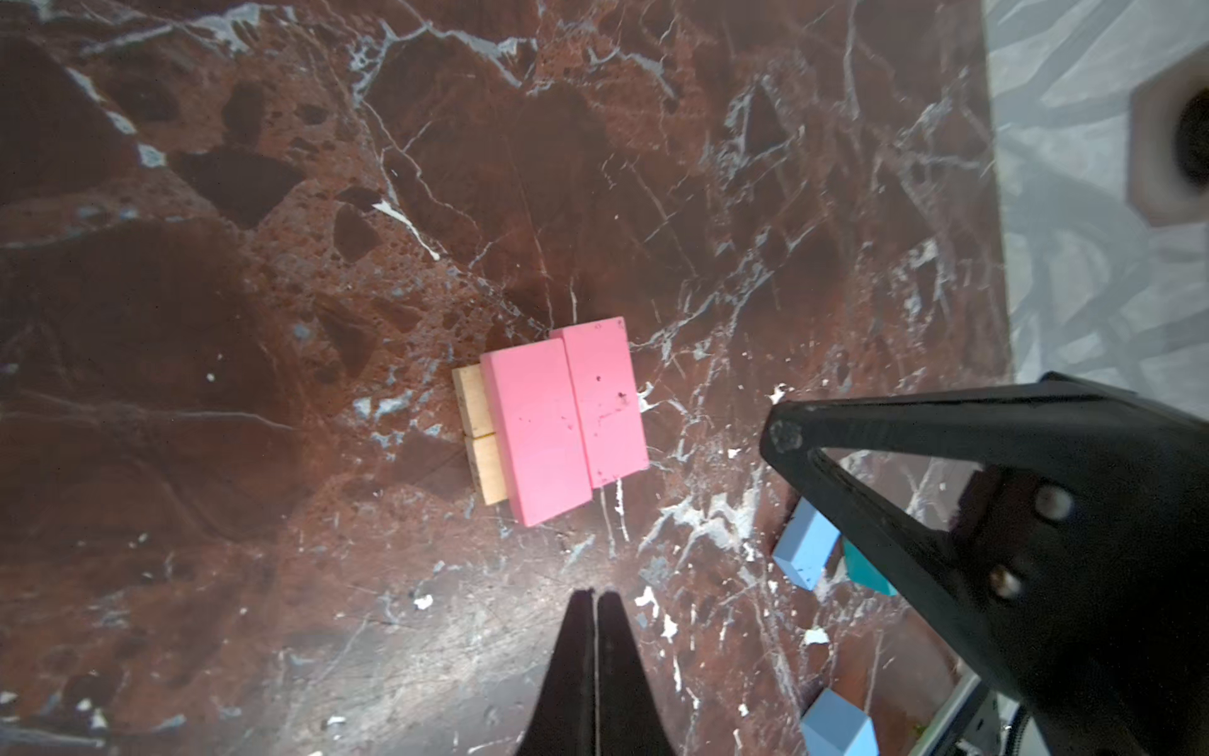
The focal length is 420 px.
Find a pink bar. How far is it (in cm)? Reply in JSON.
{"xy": [526, 376], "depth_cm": 15.3}
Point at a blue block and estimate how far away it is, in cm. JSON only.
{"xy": [808, 539], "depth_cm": 25.9}
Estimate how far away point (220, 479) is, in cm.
13.2
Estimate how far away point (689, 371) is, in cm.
23.1
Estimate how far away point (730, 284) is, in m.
0.25
